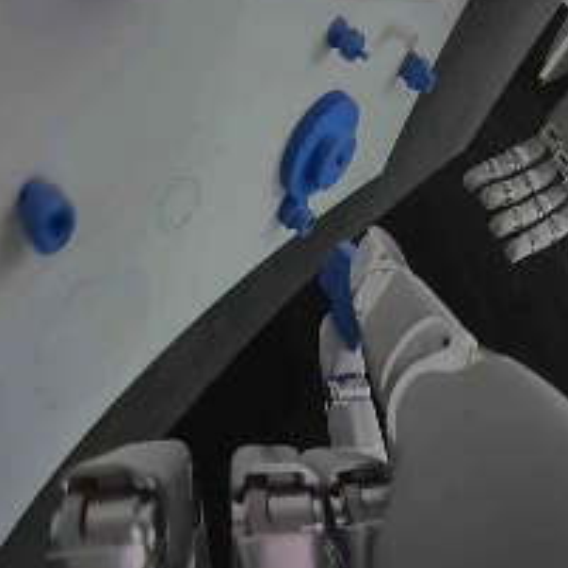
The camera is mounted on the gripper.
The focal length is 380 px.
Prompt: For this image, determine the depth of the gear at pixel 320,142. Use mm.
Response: ~229 mm

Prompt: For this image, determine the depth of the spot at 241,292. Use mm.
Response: ~314 mm

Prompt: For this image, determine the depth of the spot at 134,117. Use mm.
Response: ~132 mm

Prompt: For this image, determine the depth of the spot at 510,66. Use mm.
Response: ~540 mm

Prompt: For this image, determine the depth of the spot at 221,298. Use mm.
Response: ~289 mm

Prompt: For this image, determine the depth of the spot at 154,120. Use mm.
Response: ~141 mm

